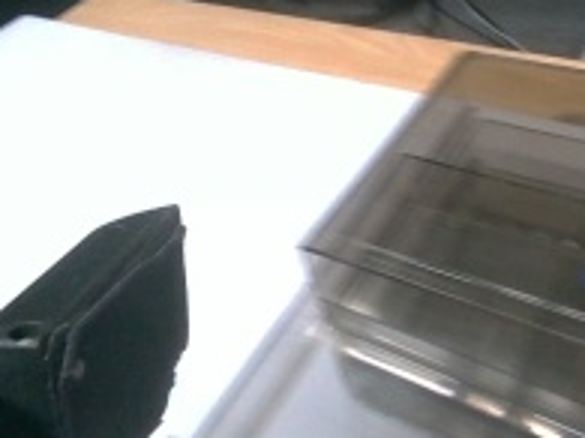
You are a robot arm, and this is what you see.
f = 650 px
Compare the spot at (22, 268) with the spot at (445, 367): which one is closer to the camera? Reply in plain English. -> Of the spot at (22, 268) and the spot at (445, 367), the camera is closer to the spot at (445, 367).
